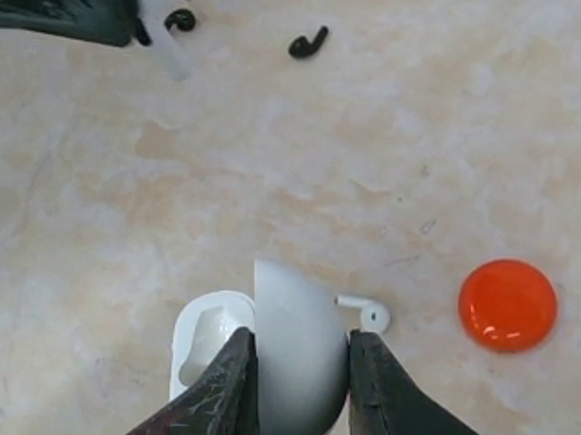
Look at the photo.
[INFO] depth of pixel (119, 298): 417 mm
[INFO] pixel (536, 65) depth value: 440 mm
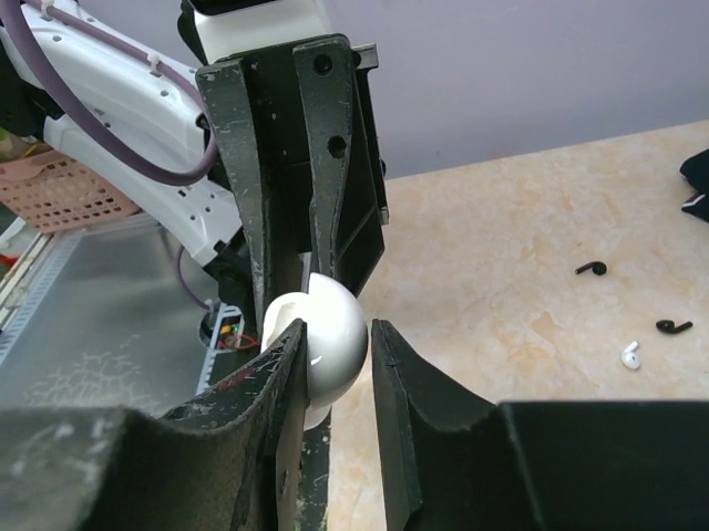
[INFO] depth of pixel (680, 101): 681 mm
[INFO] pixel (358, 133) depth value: 181 mm
